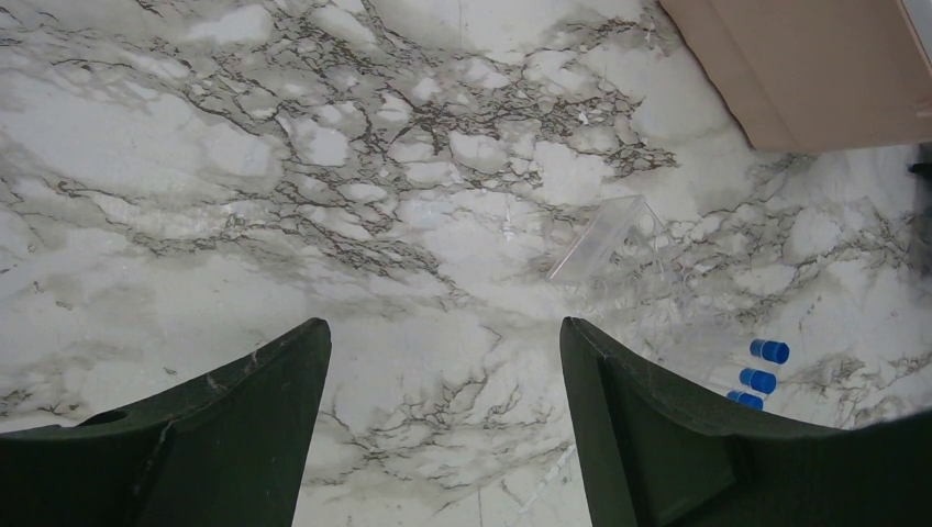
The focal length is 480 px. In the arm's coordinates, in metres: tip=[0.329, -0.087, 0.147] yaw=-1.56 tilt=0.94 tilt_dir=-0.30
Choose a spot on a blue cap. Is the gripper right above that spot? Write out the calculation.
Blue cap: pixel (772, 350)
Going straight down, the gripper lands at: (364, 304)
Error right in the picture ≈ 0.226 m
Error up in the picture ≈ -0.028 m
Picture right, in the arm's axes = (cos(yaw), sin(yaw)) = (cos(-1.56), sin(-1.56)) = (0.011, -1.000)
Picture up, in the arm's axes = (-sin(yaw), cos(yaw)) = (1.000, 0.011)
Move = error right * picture right + error up * picture up = 0.226 * (0.011, -1.000) + (-0.028) * (1.000, 0.011) = (-0.026, -0.226) m
Goal = tip + move = (0.329, -0.087) + (-0.026, -0.226) = (0.303, -0.313) m
Distance to move = sqrt((-0.026)^2 + (-0.226)^2) = 0.227 m
Lined up (within 0.02 m)? 0.227 >= 0.02, so no
